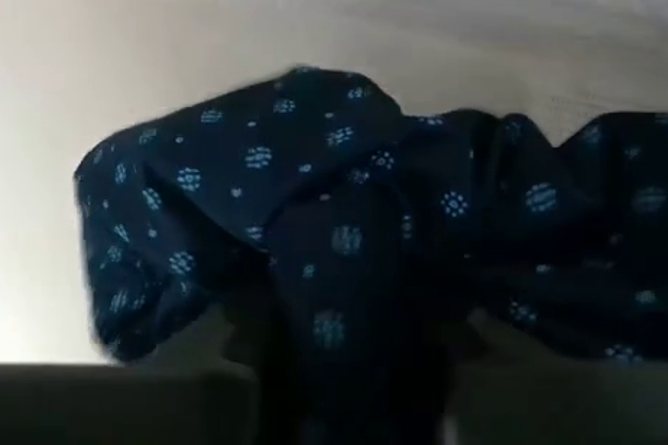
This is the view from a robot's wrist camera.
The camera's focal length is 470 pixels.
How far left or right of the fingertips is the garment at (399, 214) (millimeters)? 14 millimeters to the right to line up with the garment.
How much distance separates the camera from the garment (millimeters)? Approximately 94 millimeters.
